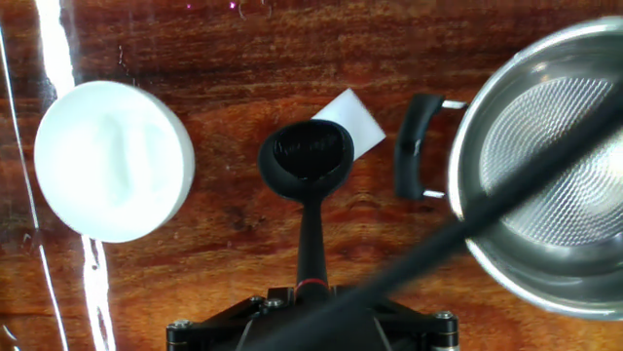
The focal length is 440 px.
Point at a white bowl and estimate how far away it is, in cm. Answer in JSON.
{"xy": [115, 154], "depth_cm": 57.1}
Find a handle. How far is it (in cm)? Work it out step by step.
Location: (424, 106)
Edge pixels: (404, 197), (425, 93)
Size in the image = √((425 - 404)² + (197 - 93)²) = 106 px
Physical size ≈ 10.0 cm
Distance from the camera = focal length · physical size / size in the image = 440 · 10.0 / 106 = 41.5 cm
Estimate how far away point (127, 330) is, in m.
0.62
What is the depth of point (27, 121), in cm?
59.5
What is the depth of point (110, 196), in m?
0.57
